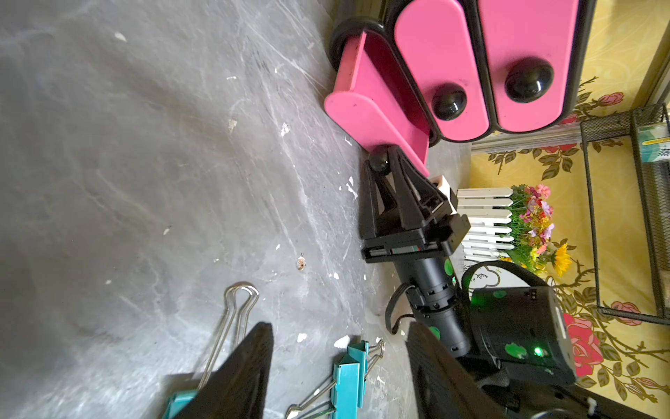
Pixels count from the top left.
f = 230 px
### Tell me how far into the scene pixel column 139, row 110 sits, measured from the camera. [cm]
11.8 cm.

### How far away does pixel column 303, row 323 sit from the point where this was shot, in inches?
7.9 in.

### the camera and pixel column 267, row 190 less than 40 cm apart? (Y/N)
Y.

